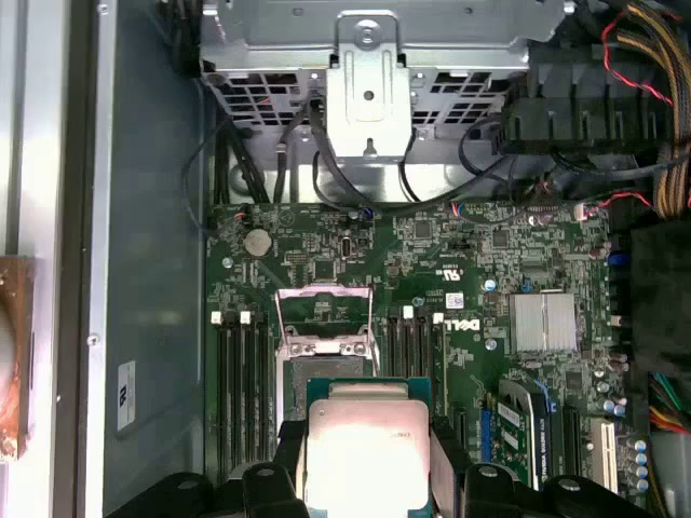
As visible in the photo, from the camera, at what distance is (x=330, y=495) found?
149mm

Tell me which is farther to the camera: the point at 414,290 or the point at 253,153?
the point at 253,153

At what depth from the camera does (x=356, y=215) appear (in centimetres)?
33.7

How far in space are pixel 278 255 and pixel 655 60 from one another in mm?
278

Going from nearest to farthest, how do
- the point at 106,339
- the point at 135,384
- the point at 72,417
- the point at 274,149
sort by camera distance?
the point at 72,417 < the point at 106,339 < the point at 135,384 < the point at 274,149

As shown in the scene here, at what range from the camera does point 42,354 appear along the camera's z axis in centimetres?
17.4

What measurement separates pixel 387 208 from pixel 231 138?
132 millimetres

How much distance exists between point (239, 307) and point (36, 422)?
170 mm

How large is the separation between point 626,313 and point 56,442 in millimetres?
366

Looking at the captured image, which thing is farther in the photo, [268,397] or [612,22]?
[268,397]

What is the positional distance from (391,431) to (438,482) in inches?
0.91

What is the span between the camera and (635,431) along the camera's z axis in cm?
30.6

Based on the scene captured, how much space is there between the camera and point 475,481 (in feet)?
0.35

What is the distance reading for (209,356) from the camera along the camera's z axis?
1.069 ft

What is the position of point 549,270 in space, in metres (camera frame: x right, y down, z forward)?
(0.161, 0.005, 0.334)

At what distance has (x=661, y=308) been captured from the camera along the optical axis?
0.28 metres

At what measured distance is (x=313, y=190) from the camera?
35.2 centimetres

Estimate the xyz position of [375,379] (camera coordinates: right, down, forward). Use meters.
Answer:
(0.012, 0.044, 0.163)

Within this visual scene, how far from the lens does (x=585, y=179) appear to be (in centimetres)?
32.8

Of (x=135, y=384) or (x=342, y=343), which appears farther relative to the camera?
(x=342, y=343)

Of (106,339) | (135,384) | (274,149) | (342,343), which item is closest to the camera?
(106,339)

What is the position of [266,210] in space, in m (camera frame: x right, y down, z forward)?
(-0.060, -0.041, 0.337)

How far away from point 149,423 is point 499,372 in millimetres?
245
